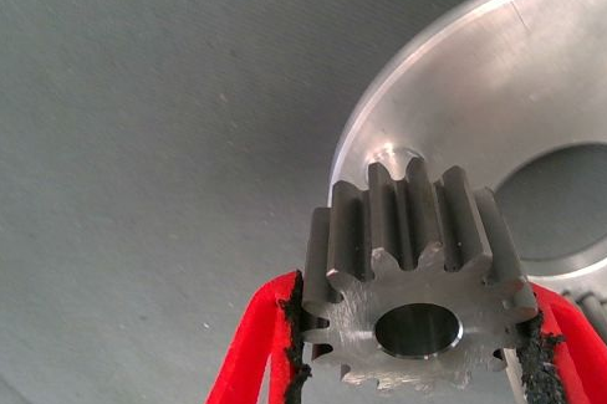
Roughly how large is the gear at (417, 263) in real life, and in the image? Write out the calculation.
Real size ≈ 4.4 cm
Endpoints: (414, 159), (422, 388)
Size in pixels = √((422 - 414)² + (388 - 159)²) = 229 px
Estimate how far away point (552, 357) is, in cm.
7.6
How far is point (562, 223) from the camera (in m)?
0.15
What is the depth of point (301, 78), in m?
0.12
